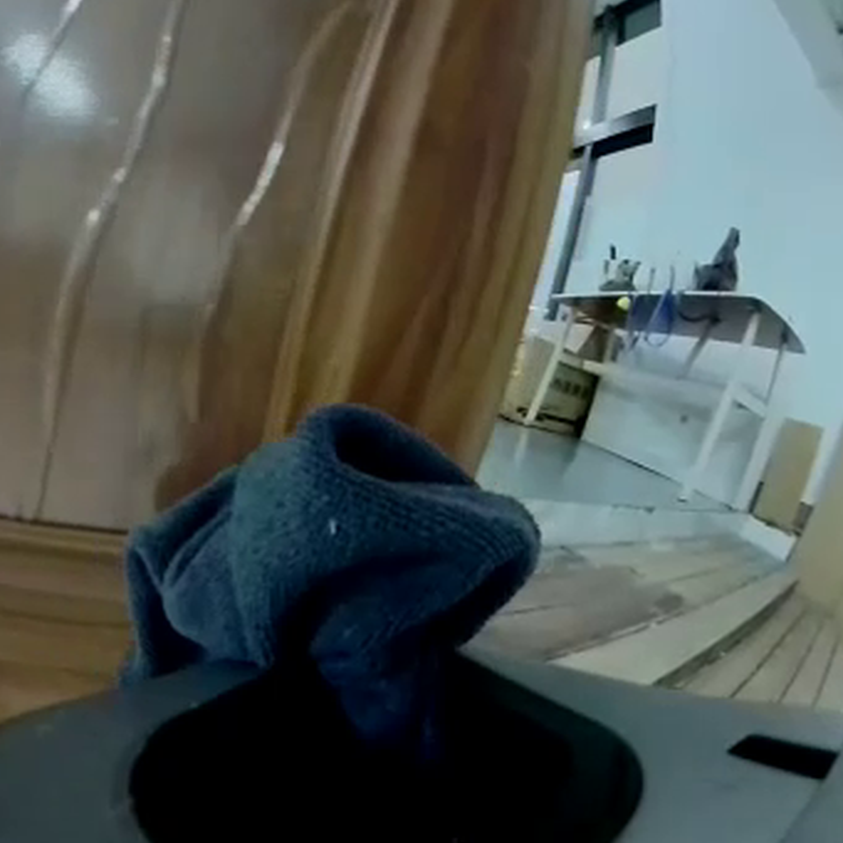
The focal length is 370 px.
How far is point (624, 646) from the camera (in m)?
0.477
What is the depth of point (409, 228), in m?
0.078
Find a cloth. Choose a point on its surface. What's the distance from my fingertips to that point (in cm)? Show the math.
Where the fingertips would meet: at (401, 629), depth ≈ 11.0 cm
Cloth: at (344, 552), depth ≈ 6.7 cm
Ahead = object depth - fingertip depth = 6.7 - 11.0 = -4.3 cm
Right of the fingertips ≈ -1.4 cm
Down from the fingertips ≈ -3.6 cm
Total distance = √(ahead² + right² + down²) = √((-4.3)² + (-1.4)² + (-3.6)²) = 5.8 cm
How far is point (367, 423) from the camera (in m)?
0.079
